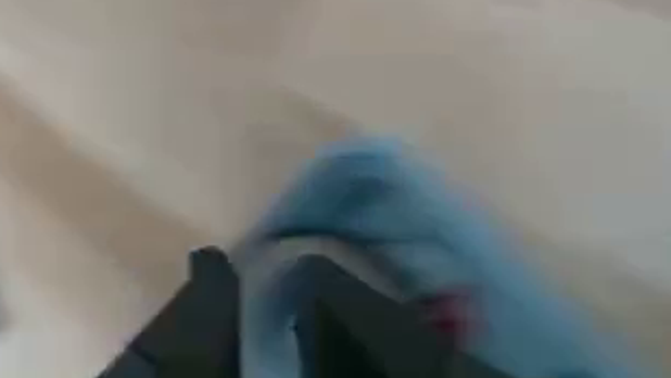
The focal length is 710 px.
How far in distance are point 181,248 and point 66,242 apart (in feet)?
0.16

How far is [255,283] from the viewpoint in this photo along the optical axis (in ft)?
0.58

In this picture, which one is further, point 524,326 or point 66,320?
point 66,320

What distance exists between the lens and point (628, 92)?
0.14 metres

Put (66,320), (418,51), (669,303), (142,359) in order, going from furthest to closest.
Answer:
(66,320)
(418,51)
(669,303)
(142,359)

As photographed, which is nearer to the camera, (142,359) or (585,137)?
(142,359)

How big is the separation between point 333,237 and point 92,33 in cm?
11.6

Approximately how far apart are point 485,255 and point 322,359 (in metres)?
0.07

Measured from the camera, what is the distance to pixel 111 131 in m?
0.21

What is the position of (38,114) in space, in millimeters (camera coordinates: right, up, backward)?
(-104, 26, -233)

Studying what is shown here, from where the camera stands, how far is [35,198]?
22.7 centimetres

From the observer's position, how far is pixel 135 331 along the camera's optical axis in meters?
0.20

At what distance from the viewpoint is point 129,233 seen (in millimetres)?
203

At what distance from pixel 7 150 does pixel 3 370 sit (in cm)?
7.7

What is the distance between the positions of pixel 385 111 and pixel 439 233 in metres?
0.03

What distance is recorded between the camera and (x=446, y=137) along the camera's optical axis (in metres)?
0.16

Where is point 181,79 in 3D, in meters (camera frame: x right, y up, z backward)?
(-0.045, 0.032, -0.202)

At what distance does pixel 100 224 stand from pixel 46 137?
0.141ft

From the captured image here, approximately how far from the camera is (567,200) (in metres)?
0.15

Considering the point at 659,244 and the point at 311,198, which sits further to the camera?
the point at 311,198

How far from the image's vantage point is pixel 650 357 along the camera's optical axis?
0.449ft

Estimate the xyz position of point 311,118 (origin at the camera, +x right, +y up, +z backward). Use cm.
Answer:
(-0.7, 1.8, -17.8)

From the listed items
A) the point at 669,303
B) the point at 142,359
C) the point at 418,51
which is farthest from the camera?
the point at 418,51
